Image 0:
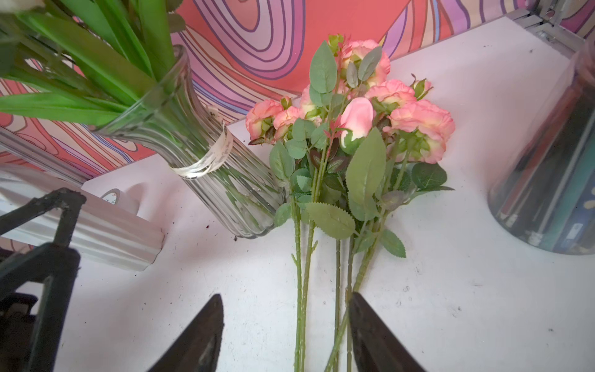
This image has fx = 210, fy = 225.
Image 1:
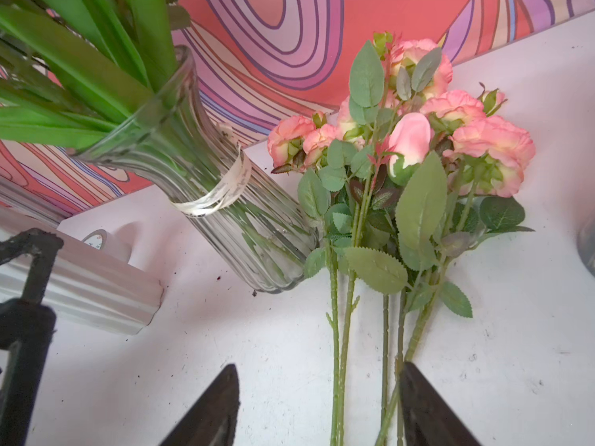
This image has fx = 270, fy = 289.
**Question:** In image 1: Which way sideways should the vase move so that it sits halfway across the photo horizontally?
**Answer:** right

